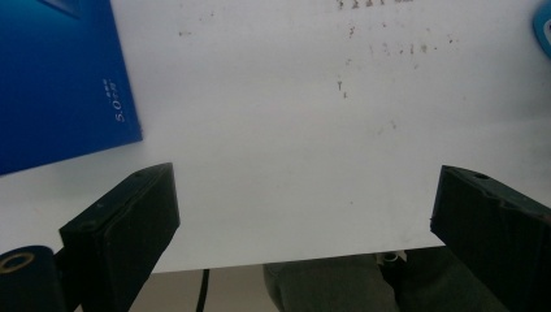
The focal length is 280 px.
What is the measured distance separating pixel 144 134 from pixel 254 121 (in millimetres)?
102

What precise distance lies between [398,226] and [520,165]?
12.2cm

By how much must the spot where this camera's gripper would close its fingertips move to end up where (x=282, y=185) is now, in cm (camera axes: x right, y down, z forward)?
(-0.3, 1.9, 15.1)

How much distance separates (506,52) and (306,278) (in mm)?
311

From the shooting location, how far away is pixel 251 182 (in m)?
0.265

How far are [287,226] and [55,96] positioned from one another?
0.674 feet

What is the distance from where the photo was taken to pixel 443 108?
0.247m

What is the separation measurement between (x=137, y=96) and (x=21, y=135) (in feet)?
0.390

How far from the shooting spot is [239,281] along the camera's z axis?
3.181 feet

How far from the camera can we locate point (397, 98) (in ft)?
0.809

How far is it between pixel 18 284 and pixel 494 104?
0.315 meters

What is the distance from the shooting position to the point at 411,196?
26.3cm

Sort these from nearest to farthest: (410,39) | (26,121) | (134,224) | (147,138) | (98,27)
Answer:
(134,224) < (26,121) < (98,27) < (410,39) < (147,138)

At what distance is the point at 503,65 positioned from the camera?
0.784ft

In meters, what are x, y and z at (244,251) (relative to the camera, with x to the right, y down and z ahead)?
(-0.030, 0.094, 0.278)

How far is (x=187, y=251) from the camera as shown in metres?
0.279

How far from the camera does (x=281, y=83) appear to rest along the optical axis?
0.247 meters

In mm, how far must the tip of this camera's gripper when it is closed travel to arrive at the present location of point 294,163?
147

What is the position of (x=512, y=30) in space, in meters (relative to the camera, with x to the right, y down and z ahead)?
(0.198, -0.105, 0.234)

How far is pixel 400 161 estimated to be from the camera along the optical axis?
25.7 centimetres

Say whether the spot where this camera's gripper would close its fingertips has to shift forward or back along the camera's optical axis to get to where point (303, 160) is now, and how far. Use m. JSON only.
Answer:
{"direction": "forward", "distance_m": 0.146}

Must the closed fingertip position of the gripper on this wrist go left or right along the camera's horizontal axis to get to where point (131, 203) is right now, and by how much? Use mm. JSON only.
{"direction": "left", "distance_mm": 45}

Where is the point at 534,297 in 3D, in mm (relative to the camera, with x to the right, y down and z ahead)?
(58, 31, 63)

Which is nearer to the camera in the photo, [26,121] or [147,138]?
[26,121]

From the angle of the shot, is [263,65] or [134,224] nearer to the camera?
[134,224]

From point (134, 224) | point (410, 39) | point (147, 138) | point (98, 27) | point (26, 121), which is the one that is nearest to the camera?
point (134, 224)

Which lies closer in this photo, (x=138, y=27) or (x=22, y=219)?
(x=138, y=27)
